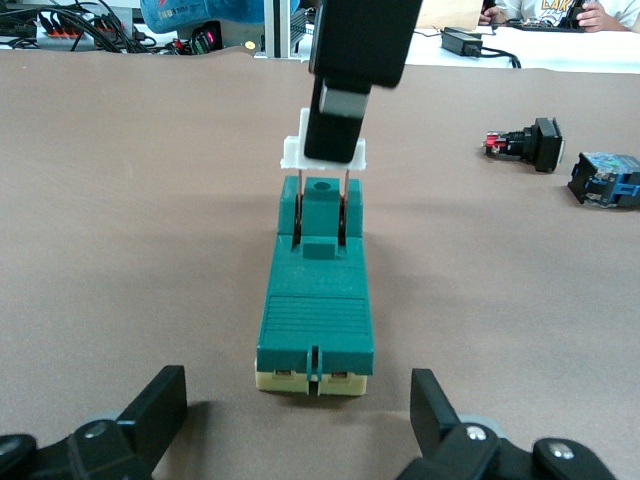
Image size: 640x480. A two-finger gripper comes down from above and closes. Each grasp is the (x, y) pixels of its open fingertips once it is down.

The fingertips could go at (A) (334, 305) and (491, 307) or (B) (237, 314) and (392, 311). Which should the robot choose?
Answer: B

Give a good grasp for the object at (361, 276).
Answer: [[248, 281], [384, 287]]

